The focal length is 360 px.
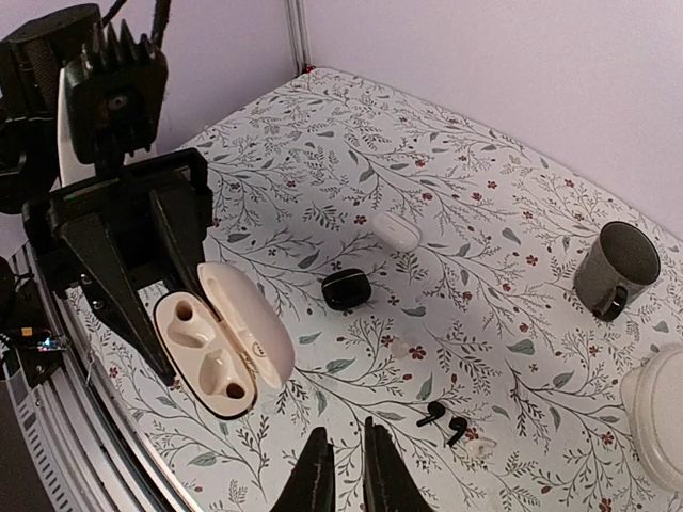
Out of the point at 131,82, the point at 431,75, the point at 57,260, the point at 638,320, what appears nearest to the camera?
the point at 131,82

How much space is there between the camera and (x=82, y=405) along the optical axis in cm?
34.3

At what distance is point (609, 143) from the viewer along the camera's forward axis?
45.2 centimetres

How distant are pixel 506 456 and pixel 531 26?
1.885ft

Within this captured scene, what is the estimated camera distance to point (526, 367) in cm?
34.9

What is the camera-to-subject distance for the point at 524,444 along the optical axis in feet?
0.987

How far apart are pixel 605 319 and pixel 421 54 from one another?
546 millimetres

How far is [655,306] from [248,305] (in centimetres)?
52.7

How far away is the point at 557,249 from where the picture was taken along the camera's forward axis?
0.437 metres

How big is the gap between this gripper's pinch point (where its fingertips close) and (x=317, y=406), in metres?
0.272

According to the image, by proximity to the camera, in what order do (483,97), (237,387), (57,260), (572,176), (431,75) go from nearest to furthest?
1. (237,387)
2. (57,260)
3. (572,176)
4. (483,97)
5. (431,75)

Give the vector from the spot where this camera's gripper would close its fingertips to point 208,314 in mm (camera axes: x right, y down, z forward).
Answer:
(-51, -30, 34)

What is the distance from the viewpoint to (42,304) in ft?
1.405

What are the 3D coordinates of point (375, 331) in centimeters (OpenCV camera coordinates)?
(3.5, 8.4, 39.1)

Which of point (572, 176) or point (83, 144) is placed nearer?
point (83, 144)

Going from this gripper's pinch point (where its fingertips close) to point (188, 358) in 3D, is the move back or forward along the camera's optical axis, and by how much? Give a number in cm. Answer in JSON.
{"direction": "forward", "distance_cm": 2.3}

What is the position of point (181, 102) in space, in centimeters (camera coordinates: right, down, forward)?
(-32.9, -31.0, 65.4)

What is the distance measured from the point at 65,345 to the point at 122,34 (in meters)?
0.469

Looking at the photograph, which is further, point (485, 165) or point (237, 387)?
point (485, 165)

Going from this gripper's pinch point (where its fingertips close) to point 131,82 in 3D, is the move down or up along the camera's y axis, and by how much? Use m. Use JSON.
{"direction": "up", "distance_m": 0.107}

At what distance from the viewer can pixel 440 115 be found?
0.634 m

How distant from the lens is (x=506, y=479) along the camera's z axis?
28.2 centimetres

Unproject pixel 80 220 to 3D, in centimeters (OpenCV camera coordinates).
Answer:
(-11.4, -1.5, 13.0)

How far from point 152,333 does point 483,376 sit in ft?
1.086

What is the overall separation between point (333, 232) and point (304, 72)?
556mm

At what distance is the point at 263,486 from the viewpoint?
0.296 metres

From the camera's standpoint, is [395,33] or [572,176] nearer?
[572,176]
